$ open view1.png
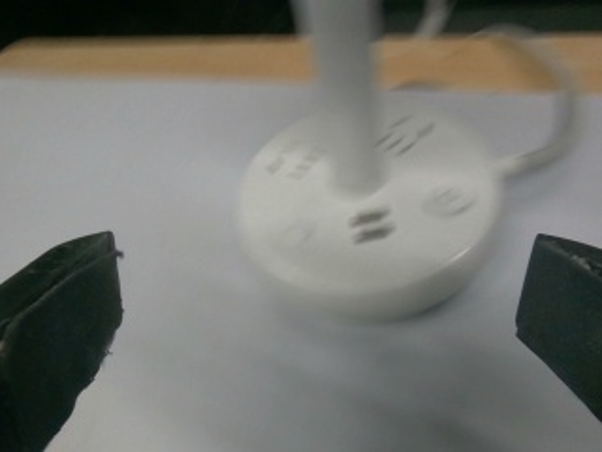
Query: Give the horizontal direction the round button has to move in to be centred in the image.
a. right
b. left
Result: b. left
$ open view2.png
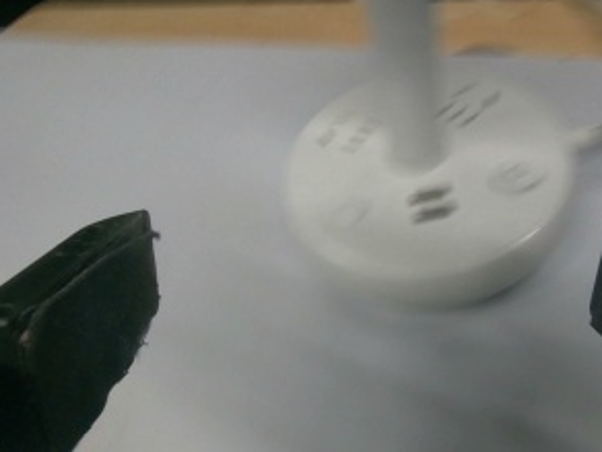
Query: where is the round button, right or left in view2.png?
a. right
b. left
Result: a. right
